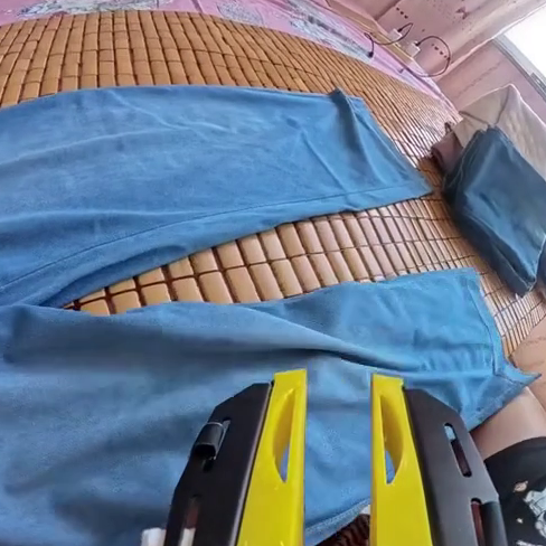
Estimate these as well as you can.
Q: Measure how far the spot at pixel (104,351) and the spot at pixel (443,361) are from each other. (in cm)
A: approx. 34.5 centimeters
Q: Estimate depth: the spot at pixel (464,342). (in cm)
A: approx. 35.6 centimeters
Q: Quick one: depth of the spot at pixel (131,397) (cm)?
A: approx. 18.3 centimeters
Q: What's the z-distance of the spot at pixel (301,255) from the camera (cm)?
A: approx. 31.7 centimeters
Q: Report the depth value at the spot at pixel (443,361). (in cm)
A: approx. 32.5 centimeters
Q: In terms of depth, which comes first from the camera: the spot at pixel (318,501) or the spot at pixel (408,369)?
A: the spot at pixel (318,501)
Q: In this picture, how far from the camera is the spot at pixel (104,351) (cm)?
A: approx. 18.6 centimeters
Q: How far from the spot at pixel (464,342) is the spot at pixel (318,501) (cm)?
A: approx. 29.1 centimeters
